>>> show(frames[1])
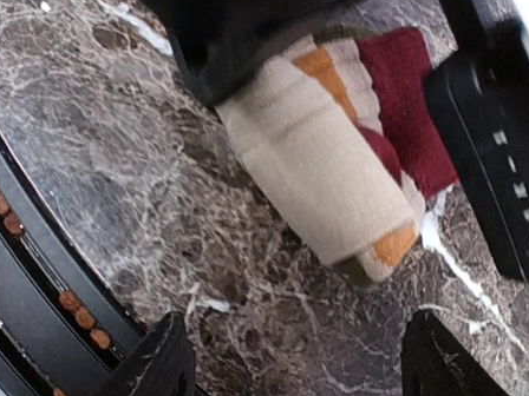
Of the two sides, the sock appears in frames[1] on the right.
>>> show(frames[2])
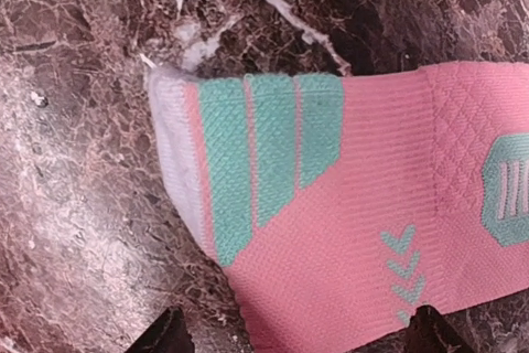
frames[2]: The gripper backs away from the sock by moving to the left.
